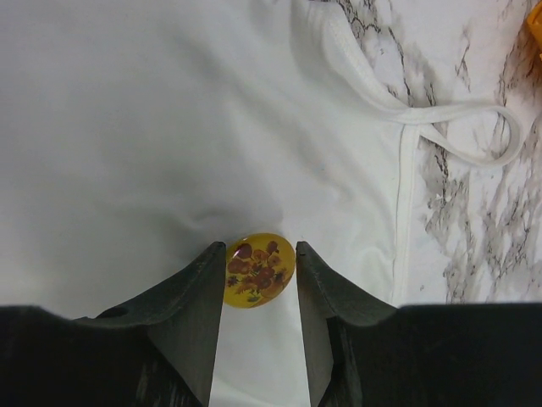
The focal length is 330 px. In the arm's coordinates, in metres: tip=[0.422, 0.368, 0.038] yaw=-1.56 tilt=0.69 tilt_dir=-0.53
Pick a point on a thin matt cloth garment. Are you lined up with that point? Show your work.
Thin matt cloth garment: at (170, 126)
Going straight down, the gripper lands at: (254, 244)
Gap right in the image: about -0.031 m
Gap up in the image: about 0.053 m
Image right, in the arm's axes = (cos(yaw), sin(yaw)) = (cos(-1.56), sin(-1.56)) = (0.011, -1.000)
Image up, in the arm's axes = (-sin(yaw), cos(yaw)) = (1.000, 0.011)
Move = gap right * image right + gap up * image up = -0.031 * (0.011, -1.000) + 0.053 * (1.000, 0.011) = (0.053, 0.032) m
New position = tip + move = (0.422, 0.368) + (0.053, 0.032) = (0.475, 0.400) m
Distance to move = sqrt(0.053^2 + 0.032^2) = 0.062 m
Lined up (within 0.02 m)? 0.062 >= 0.02, so no
